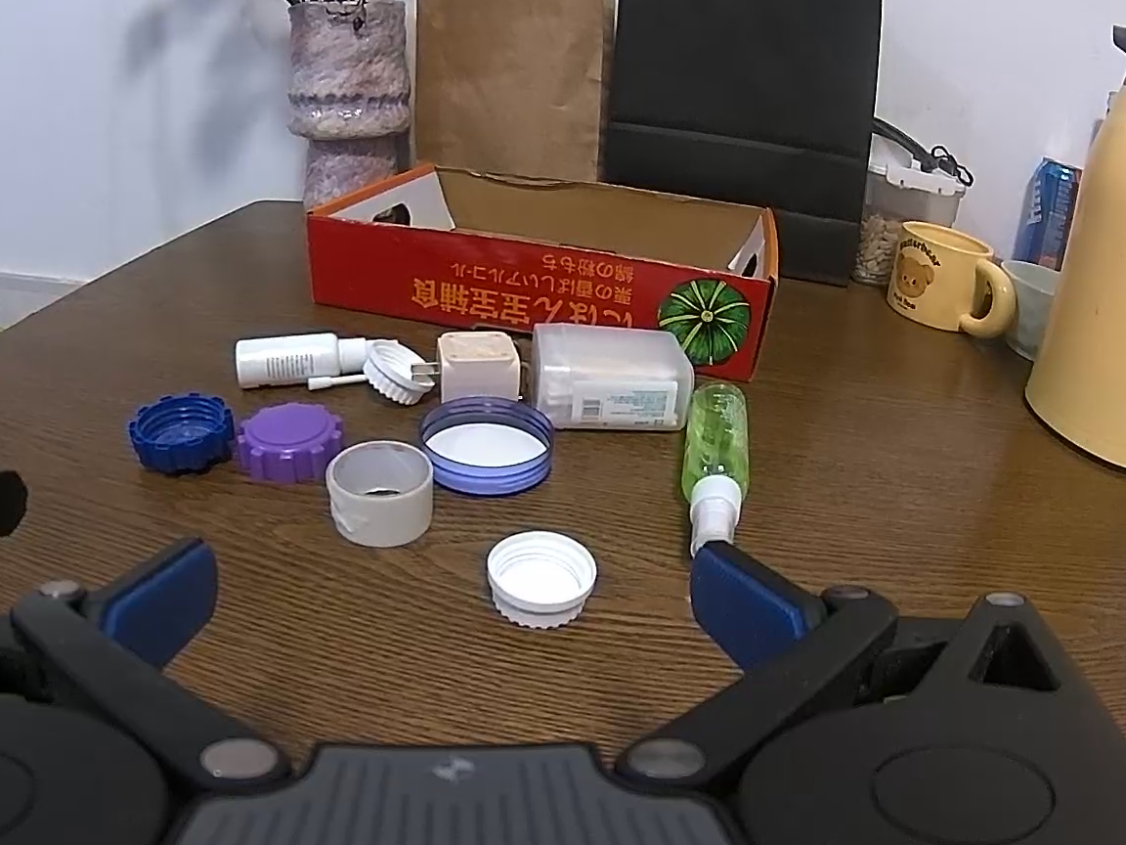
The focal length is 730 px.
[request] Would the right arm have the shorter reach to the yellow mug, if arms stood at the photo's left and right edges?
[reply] Yes.
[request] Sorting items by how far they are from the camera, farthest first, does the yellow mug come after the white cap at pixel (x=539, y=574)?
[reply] No.
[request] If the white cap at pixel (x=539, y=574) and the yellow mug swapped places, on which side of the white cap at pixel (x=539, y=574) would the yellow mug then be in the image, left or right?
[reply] Left.
